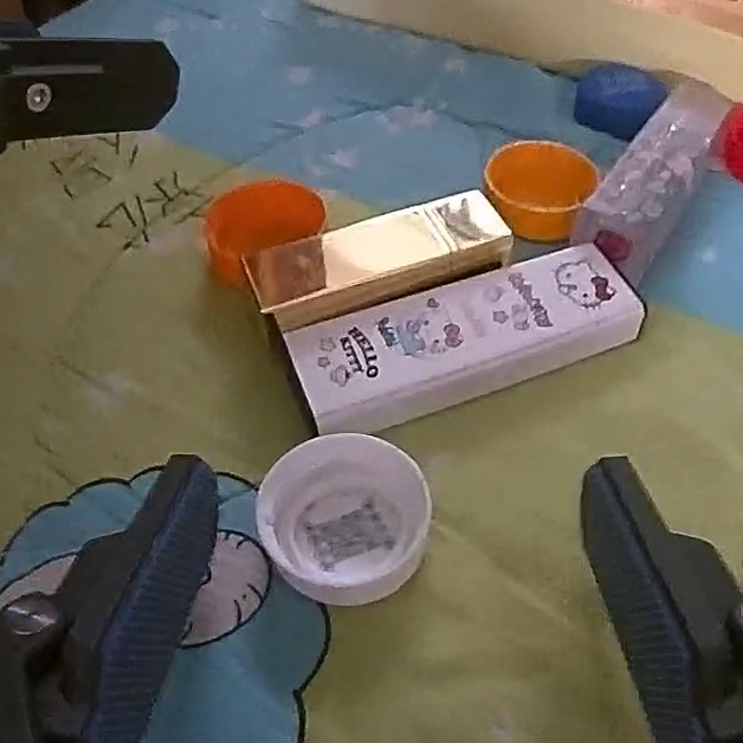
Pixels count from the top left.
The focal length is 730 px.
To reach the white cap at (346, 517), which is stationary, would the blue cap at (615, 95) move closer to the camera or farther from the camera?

closer

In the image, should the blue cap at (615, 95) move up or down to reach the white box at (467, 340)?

down

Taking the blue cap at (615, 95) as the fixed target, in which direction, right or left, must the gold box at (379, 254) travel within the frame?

right

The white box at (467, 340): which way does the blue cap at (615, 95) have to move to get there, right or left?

left

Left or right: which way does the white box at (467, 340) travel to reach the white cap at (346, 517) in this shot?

left

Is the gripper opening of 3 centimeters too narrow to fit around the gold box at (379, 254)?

no

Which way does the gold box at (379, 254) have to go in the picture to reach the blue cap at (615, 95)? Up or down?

up

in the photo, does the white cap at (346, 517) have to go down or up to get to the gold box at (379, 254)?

up

